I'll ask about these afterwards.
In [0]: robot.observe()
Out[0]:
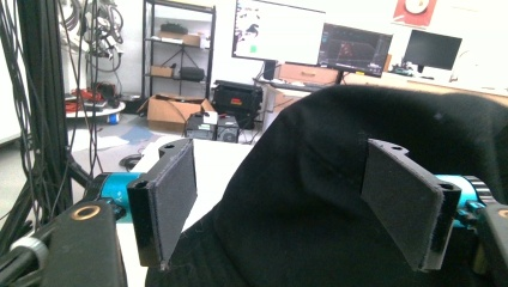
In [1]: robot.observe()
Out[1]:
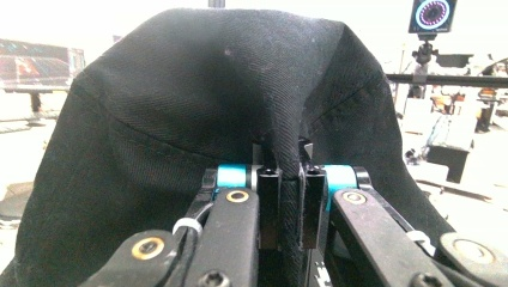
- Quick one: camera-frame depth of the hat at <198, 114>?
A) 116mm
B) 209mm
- A
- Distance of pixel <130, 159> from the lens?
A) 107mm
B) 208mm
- A
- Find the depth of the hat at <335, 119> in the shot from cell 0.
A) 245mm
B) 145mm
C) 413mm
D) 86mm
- B
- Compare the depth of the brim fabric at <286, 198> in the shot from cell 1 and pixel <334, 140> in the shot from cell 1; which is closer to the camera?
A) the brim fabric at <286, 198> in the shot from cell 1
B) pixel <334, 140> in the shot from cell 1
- A
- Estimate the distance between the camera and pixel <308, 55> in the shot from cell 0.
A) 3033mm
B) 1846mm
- B
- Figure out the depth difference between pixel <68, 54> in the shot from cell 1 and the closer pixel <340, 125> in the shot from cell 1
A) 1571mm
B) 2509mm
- A
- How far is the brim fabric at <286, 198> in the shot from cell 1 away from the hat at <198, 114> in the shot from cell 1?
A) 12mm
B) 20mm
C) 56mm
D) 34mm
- C
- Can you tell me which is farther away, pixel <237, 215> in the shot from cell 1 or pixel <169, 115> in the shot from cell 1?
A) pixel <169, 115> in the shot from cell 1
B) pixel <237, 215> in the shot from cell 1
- A
